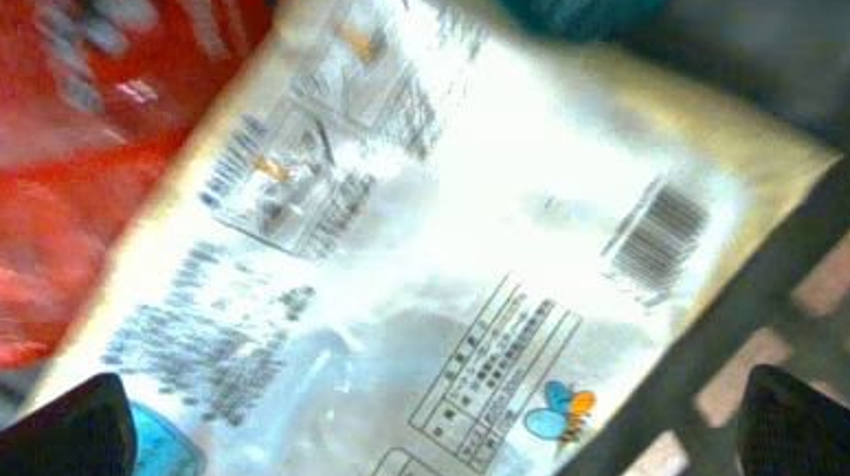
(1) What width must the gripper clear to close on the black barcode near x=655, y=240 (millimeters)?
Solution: 16 millimeters, roughly.
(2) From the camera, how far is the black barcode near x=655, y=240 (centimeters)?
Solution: It's 15.4 centimeters away.
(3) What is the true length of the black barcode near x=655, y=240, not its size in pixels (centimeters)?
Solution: close to 2.3 centimeters
